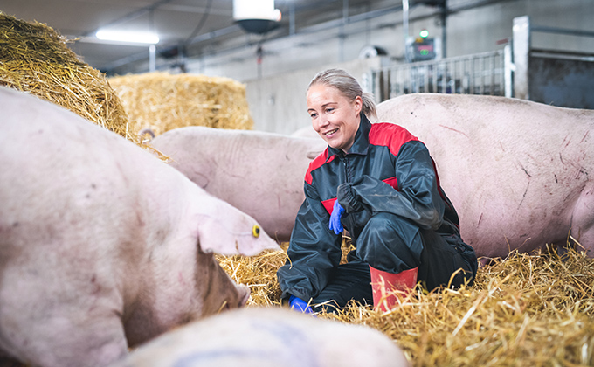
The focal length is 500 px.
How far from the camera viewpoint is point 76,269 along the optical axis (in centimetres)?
115

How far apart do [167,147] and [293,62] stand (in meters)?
9.52

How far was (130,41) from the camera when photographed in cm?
1291

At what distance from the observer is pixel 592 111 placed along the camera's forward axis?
291 cm

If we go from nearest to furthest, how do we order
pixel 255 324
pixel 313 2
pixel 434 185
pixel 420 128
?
pixel 255 324, pixel 434 185, pixel 420 128, pixel 313 2

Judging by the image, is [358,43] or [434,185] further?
[358,43]

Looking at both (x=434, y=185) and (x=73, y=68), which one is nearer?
(x=434, y=185)

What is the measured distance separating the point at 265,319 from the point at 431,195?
99cm

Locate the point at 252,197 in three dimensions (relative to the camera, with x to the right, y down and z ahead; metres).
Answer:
(-0.31, 0.10, 3.45)

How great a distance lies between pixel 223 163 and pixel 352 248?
1.28m

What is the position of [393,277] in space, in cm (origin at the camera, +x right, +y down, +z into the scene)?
(36, 35, 186)

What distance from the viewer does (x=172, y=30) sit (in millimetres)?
13391

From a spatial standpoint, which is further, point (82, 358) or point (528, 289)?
point (528, 289)

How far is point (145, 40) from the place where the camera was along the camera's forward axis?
1252cm

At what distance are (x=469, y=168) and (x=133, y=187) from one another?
82.1 inches

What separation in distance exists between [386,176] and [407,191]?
207mm

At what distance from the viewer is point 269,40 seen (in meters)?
12.0

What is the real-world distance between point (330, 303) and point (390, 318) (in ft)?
1.60

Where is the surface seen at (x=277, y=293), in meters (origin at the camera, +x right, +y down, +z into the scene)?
(-0.09, 0.51, 2.34)

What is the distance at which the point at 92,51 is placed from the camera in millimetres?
15570

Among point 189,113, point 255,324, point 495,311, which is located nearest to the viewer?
point 255,324

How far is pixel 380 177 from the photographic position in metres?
2.07

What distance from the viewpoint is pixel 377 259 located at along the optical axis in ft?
6.03
